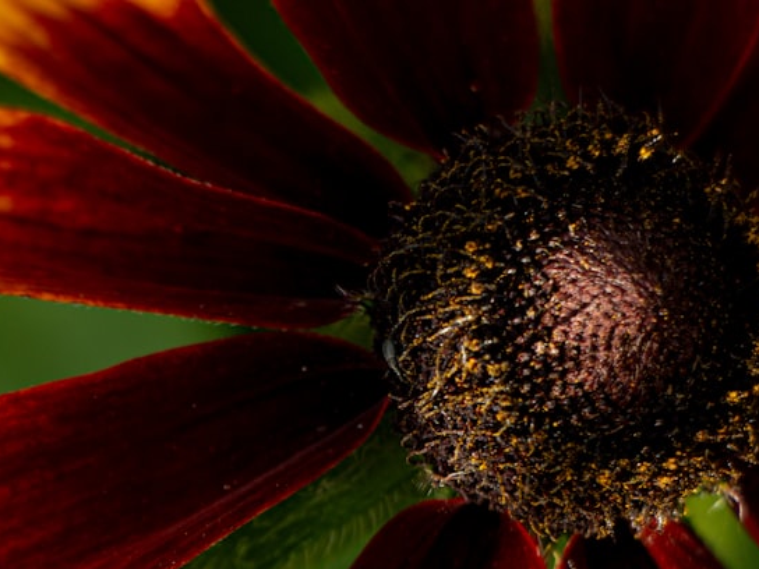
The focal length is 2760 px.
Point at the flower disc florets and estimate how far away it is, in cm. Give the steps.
Pixel: (581, 321)
Edges: (501, 129), (664, 518)
Size in pixels = √((664 − 501)² + (518 − 129)²) = 422 px
Physical size ≈ 1.7 cm
Distance = focal length × physical size ÷ size in pixels = 2760 × 1.7 ÷ 422 = 11.1 cm
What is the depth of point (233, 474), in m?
0.113
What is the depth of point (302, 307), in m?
0.116
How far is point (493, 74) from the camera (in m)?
0.117
